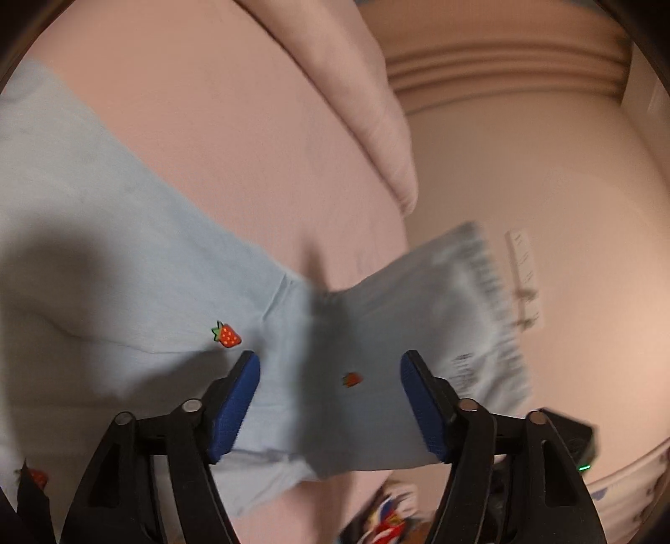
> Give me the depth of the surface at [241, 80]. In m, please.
0.175 metres
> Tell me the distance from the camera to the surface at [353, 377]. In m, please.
0.184 metres
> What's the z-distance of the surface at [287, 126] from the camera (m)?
0.234 metres
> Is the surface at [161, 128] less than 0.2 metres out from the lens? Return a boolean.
true
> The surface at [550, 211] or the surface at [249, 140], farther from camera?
the surface at [550, 211]
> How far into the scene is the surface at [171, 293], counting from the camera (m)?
0.108 metres
